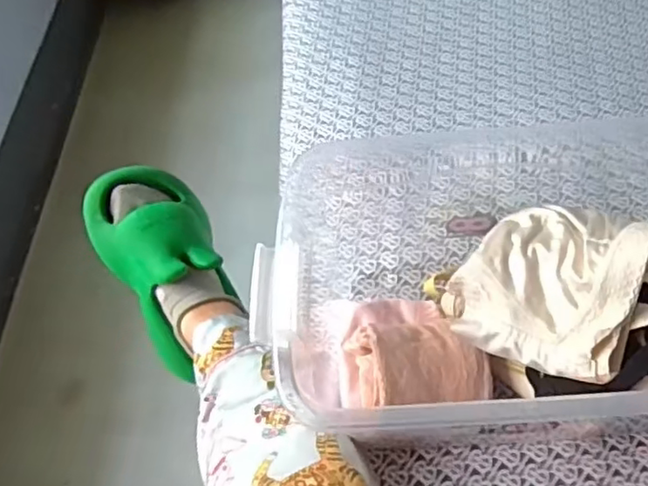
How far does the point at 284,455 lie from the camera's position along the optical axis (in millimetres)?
471

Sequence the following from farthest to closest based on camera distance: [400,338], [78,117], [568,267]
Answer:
[78,117] → [400,338] → [568,267]

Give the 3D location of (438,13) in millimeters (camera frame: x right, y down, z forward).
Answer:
(161, -318, 842)

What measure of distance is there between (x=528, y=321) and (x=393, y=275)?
7.47 inches

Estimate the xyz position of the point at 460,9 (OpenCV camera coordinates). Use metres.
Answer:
(0.193, -0.325, 0.841)

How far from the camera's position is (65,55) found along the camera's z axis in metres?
1.54

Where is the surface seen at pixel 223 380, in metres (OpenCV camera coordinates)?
(-0.088, 0.126, 0.573)

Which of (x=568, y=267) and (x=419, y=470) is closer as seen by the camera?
(x=568, y=267)

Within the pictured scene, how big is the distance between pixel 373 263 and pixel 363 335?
0.407 feet

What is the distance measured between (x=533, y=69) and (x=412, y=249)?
297 millimetres

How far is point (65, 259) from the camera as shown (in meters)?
1.28

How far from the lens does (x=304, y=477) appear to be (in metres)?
0.45

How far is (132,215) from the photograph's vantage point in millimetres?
678

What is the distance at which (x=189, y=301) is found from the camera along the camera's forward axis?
2.185 feet

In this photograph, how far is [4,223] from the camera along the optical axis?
126.1 centimetres

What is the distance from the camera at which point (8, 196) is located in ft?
4.25

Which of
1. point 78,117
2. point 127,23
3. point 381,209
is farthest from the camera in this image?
point 127,23

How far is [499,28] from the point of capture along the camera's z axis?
80.0 cm

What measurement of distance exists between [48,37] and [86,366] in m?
0.77

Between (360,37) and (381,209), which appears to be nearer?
(381,209)

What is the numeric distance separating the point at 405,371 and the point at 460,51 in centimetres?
47.5

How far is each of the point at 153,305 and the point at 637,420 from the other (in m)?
0.50

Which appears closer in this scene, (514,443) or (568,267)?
(568,267)
